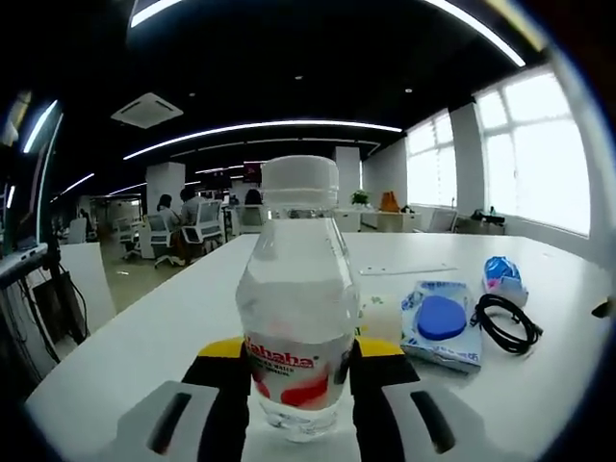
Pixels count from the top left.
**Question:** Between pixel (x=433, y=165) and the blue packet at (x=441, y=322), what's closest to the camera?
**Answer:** blue packet at (x=441, y=322)

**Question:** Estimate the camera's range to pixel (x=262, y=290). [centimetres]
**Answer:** 7.9

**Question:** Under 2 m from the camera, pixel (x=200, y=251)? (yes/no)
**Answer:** no

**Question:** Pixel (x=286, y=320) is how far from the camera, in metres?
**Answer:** 0.076

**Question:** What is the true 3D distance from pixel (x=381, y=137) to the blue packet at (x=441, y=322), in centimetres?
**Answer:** 576.1

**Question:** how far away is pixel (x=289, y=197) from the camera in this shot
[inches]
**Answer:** 2.9

